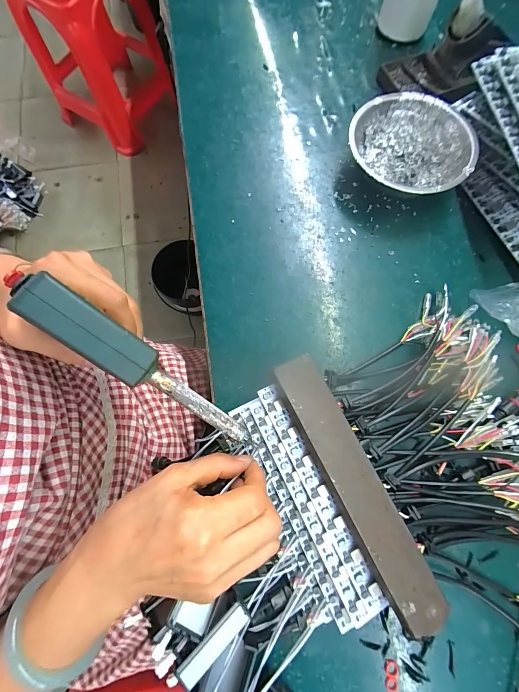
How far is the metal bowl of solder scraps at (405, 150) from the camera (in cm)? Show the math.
Opposite edges: (348, 142), (478, 142)
Actual size ≈ 14.1 cm
Apparent size = 478 - 348 = 130 px
Focal length ≈ 290 px
Distance = focal length * actual size / apparent size = 290 * 14.1 / 130 = 31.5 cm
